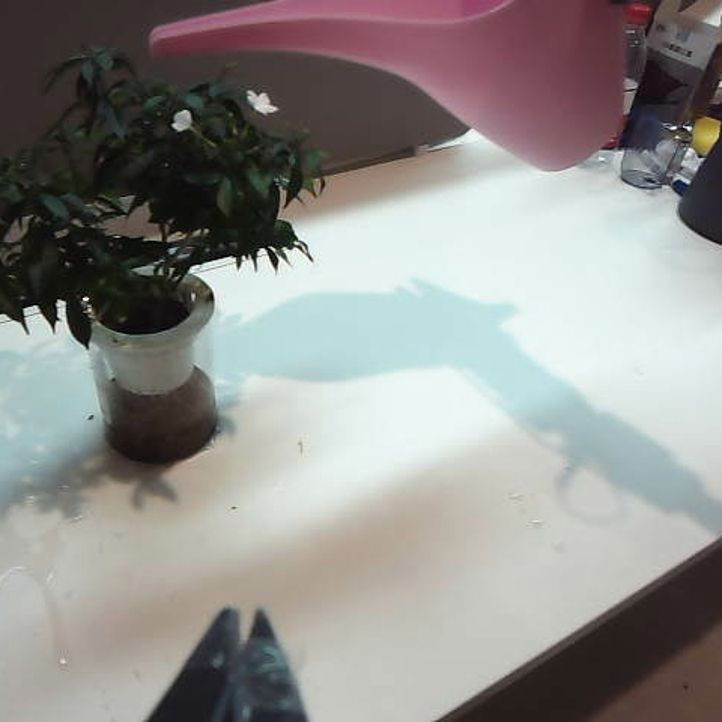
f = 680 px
The lateral move that lines the hand up with the potted plant is 68 millimetres left.
The depth at the potted plant is 403 millimetres.
